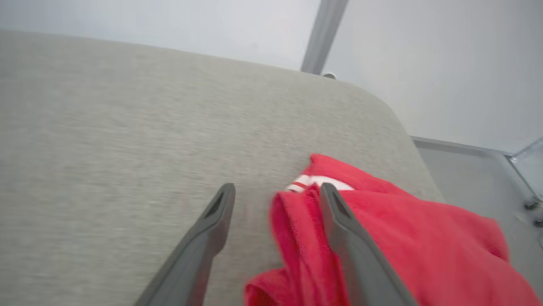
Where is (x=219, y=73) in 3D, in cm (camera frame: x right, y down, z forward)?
(-7.1, -10.9, 28.5)

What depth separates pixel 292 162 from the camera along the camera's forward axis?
0.207 m

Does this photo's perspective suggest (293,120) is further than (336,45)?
No

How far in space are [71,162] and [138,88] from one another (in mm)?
109

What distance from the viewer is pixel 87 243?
127mm

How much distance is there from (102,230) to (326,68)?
503mm

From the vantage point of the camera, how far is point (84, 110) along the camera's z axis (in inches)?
7.56

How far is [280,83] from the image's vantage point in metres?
0.299

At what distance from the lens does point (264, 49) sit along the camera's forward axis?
44.1 cm

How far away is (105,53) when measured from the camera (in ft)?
0.860

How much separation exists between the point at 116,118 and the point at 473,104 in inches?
35.32

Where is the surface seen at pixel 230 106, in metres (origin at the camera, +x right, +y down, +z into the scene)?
(-0.047, -0.055, 0.243)

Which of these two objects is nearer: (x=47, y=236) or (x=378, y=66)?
(x=47, y=236)

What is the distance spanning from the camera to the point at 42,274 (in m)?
0.112

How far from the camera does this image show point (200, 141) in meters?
0.198

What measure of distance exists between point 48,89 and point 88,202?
0.152 metres

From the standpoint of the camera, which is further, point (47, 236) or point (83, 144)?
point (83, 144)
